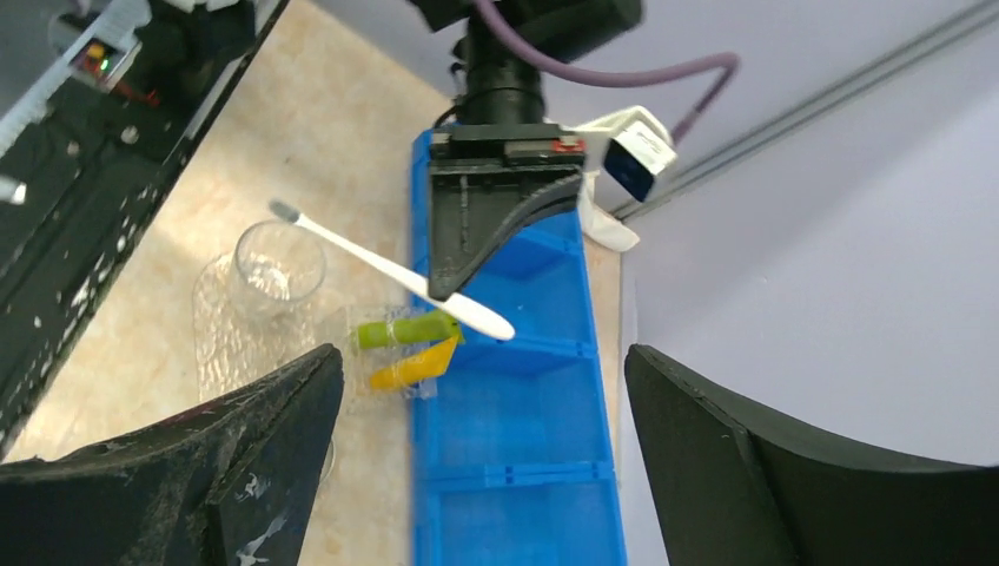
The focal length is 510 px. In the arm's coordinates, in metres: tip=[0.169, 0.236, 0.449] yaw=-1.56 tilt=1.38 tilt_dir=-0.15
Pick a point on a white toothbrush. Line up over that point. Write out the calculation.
White toothbrush: pixel (476, 315)
Where the gripper would land: (181, 473)
Offset right in the image ≈ 0.088 m
Offset up in the image ≈ 0.076 m
Image right, in the arm's axes = (cos(yaw), sin(yaw)) = (cos(-1.56), sin(-1.56)) = (0.011, -1.000)
Image up, in the arm's axes = (-sin(yaw), cos(yaw)) = (1.000, 0.011)
Move = offset right × image right + offset up × image up = 0.088 × (0.011, -1.000) + 0.076 × (1.000, 0.011) = (0.077, -0.087) m
Goal = tip + move = (0.169, 0.236) + (0.077, -0.087) = (0.246, 0.149) m
Distance to move = √(0.077² + (-0.087)²) = 0.116 m
Lined up before moving (within 0.02 m)? 0.116 ≥ 0.02, so no
